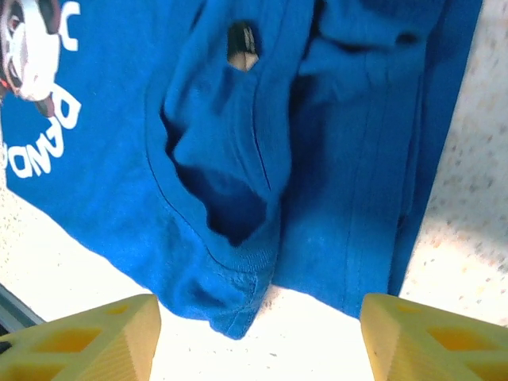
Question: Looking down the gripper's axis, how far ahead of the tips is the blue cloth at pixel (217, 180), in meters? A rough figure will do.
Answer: 0.06 m

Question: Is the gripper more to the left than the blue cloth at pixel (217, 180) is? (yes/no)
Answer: no

